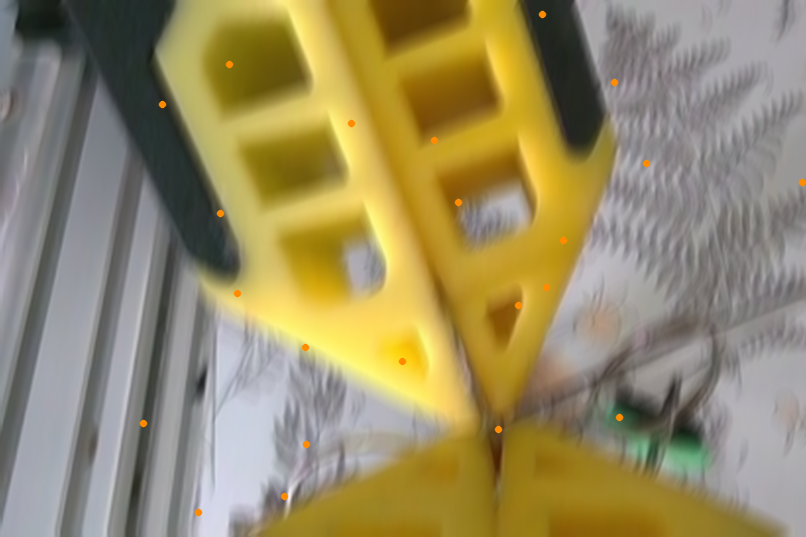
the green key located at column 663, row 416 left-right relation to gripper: Right.
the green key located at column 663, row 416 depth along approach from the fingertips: 127 millimeters.
